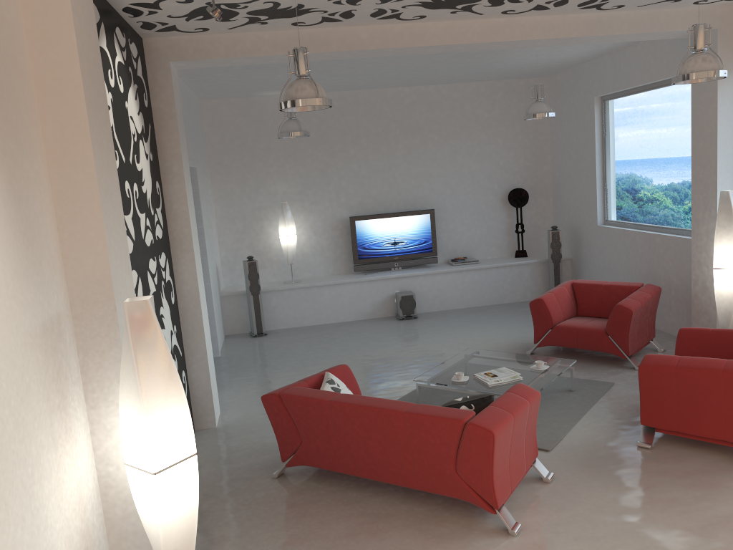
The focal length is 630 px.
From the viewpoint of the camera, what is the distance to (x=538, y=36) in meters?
5.83

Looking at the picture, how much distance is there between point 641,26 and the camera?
5.95 meters

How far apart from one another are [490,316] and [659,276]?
241 cm

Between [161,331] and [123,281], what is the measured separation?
1.80 feet

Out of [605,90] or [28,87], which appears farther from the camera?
[605,90]

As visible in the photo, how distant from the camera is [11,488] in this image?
214 centimetres

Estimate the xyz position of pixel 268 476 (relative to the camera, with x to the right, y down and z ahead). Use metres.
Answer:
(-0.75, 1.54, 4.86)

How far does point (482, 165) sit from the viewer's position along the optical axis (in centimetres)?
1032

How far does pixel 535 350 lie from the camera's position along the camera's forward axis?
7479 millimetres

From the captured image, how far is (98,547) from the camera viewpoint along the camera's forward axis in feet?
9.65

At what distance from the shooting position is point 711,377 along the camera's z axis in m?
4.46

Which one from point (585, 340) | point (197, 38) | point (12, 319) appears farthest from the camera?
point (585, 340)

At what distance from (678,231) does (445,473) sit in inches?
198

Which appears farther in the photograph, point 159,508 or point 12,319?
point 159,508

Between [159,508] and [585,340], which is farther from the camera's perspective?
[585,340]

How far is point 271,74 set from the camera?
303 inches

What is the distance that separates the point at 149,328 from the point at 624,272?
7345mm

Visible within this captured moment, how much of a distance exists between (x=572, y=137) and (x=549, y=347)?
3750mm

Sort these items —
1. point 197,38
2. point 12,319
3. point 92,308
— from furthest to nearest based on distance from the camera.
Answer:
point 197,38, point 92,308, point 12,319

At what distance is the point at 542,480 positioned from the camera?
4.45 m

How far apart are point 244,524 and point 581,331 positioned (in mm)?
4197

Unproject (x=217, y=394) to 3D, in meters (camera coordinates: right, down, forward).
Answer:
(-1.47, 1.18, 6.24)

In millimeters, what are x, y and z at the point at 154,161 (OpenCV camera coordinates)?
(-1776, -949, 5311)
